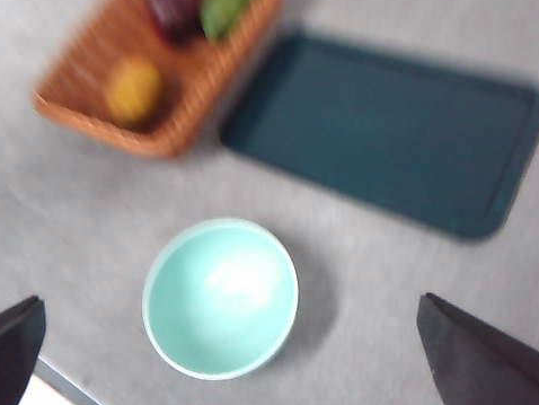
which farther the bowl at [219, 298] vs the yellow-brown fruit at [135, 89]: the yellow-brown fruit
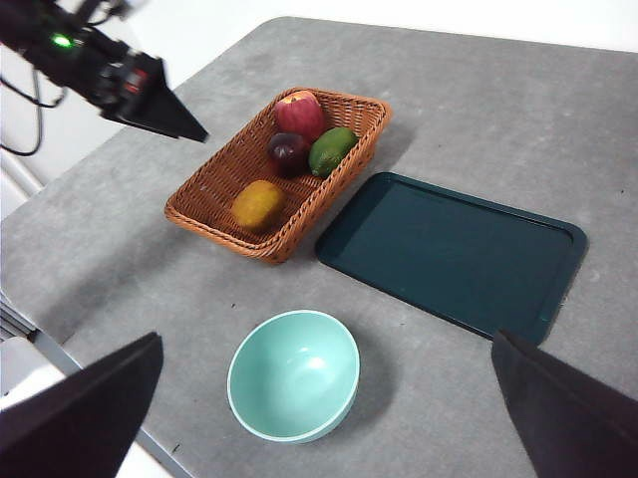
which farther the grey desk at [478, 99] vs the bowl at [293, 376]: the grey desk
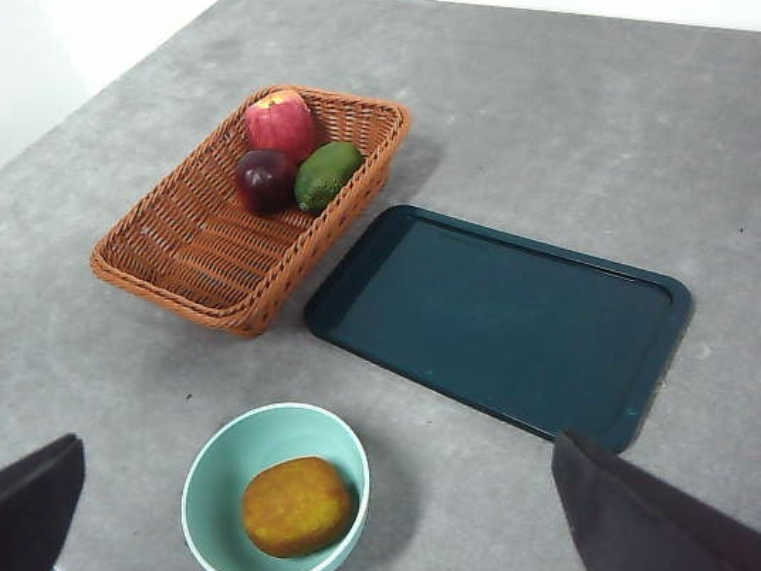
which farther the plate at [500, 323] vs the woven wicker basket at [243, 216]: the woven wicker basket
